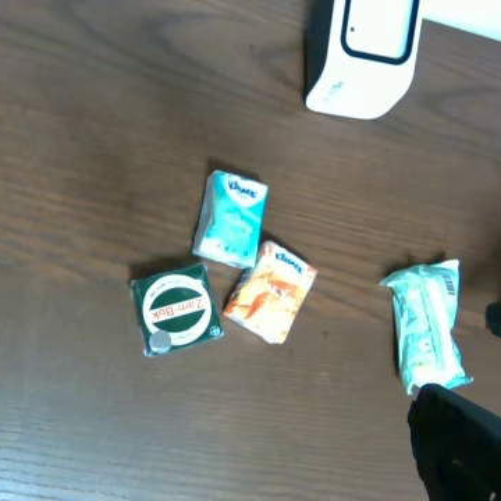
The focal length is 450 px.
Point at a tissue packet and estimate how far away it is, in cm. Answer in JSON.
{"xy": [230, 224], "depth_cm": 37.5}
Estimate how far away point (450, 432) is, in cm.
7.7
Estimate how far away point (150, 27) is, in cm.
43.3
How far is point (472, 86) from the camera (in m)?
0.510
